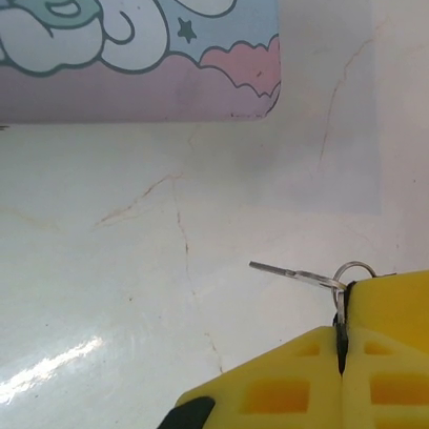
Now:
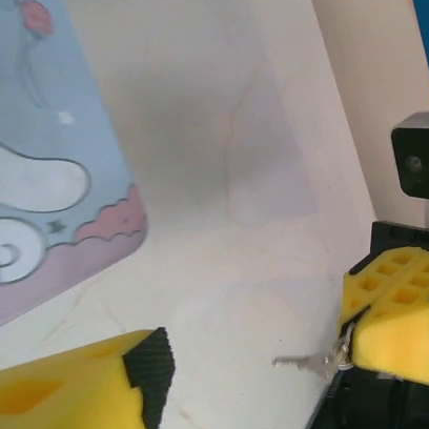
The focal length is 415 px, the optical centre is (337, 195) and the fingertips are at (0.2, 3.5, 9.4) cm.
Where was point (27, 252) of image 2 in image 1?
[145, 42]
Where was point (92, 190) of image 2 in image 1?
[234, 12]
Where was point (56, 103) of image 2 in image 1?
out of view
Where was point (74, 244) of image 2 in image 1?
[198, 65]
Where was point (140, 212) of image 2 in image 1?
[276, 74]
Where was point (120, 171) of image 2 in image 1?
[268, 12]
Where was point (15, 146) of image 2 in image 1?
out of view
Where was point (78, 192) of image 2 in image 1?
[221, 5]
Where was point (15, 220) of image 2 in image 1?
out of view
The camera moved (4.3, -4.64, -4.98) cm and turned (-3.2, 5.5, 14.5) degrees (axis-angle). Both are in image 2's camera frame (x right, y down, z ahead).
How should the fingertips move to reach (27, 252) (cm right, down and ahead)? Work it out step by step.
Same point in image 1: (145, 42)
Lens distortion: small
With the camera's turn undone = (145, 42) rotated by (3.2, -5.5, -14.5) degrees = (52, 69)
Parallax in y = 69 − 252 = -183 px
Pixels from centre = 69 − 195 = -126 px
Depth = (focal length × move down − pixels from centre × move ahead) / parallax = (415 × (-4.64) − (-126) × (-4.98)) / (-183) = (-1925.6 − 627.48) / (-183) = -2553.08 / (-183) = 14.0 cm
Right of the camera = (x − centre x) × depth / focal length = (27 − 337) × 14.0 / 415 = -10.5 cm
Down from the camera = (y − centre y) × depth / focal length = (252 − 195) × 14.0 / 415 = 1.9 cm
From the fingertips = (right, down, depth) − fingertips = (-10.5, 1.9, 14.0) − (0.2, 3.5, 9.4) = (-10.7, -1.6, 4.6) cm
If I closed now, would that point be between the fingertips? no
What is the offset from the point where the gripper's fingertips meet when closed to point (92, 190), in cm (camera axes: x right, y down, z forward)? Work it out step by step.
Same point in image 1: (234, 12)
Lens distortion: small
With the camera's turn undone = (234, 12) rotated by (3.2, -5.5, -14.5) degrees = (139, 16)
Parallax in y = 16 − 190 = -174 px
Pixels from centre = 16 − 195 = -179 px
Depth = (focal length × move down − pixels from centre × move ahead) / parallax = (415 × (-4.64) − (-179) × (-4.98)) / (-174) = (-1925.6 − 891.42) / (-174) = -2817.02 / (-174) = 16.2 cm
Right of the camera = (x − centre x) × depth / focal length = (92 − 337) × 16.2 / 415 = -9.6 cm
Down from the camera = (y − centre y) × depth / focal length = (190 − 195) × 16.2 / 415 = -0.2 cm
From the fingertips = (right, down, depth) − fingertips = (-9.6, -0.2, 16.2) − (0.2, 3.5, 9.4) = (-9.8, -3.7, 6.8) cm
If I closed now, would that point be between the fingertips? no
